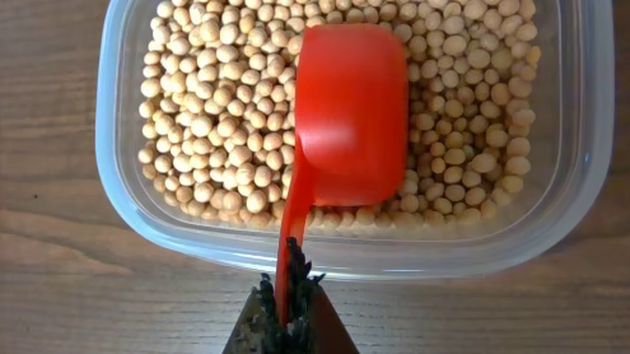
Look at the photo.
What's the distance from my viewpoint to the surface at x=544, y=199?
12.4 centimetres.
distance camera the surface at x=504, y=36
14.5 centimetres.
What's the spatial distance between the surface at x=544, y=199 and the surface at x=116, y=141?
14.0 centimetres.
Give me the depth of the surface at x=242, y=143.
14.6 centimetres.
the depth at the surface at x=607, y=270?
18.2 centimetres.
